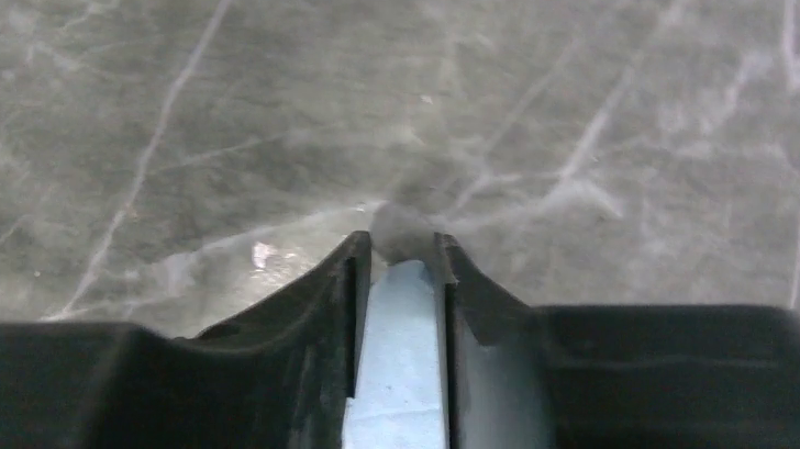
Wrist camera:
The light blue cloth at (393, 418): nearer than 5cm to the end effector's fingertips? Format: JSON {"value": false}
